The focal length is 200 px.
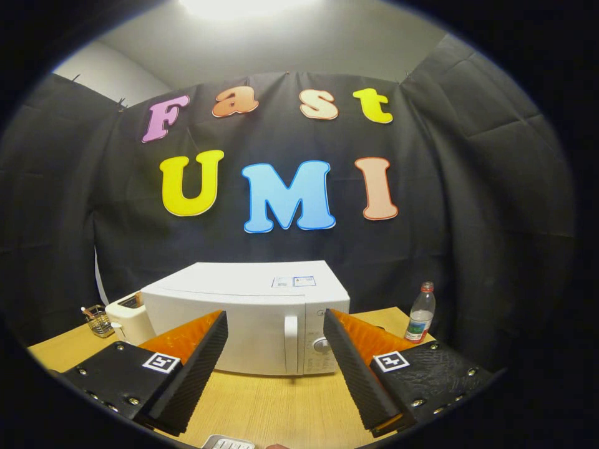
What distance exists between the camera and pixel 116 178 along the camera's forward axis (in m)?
0.72

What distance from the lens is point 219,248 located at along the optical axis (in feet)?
2.46

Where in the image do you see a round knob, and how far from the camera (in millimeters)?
(320,343), 287 millimeters

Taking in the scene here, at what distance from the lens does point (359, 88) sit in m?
0.83

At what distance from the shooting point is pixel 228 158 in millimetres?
785

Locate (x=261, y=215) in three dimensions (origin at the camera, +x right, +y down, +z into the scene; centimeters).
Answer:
(-14.1, -4.0, 75.8)

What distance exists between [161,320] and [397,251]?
0.80 metres

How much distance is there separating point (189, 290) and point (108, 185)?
94.9 cm

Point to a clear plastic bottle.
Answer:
(420,313)

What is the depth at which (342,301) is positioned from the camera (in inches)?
11.34

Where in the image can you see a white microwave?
(249, 312)

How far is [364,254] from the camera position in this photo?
0.74 metres

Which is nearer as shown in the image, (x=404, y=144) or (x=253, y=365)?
(x=253, y=365)

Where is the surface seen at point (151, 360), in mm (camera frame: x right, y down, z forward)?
(-66, 71, 53)

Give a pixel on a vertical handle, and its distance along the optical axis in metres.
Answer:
[291, 335], 0.270 metres

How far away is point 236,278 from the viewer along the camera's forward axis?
40.6 cm

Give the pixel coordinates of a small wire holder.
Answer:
[98,321]

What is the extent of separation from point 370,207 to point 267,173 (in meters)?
0.43

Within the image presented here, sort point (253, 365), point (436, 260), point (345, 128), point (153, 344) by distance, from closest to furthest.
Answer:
point (153, 344)
point (253, 365)
point (436, 260)
point (345, 128)

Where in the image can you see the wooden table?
[261,405]

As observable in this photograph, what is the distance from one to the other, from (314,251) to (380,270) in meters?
0.27

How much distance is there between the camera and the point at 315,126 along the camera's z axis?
80.5cm

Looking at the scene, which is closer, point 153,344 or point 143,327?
point 153,344
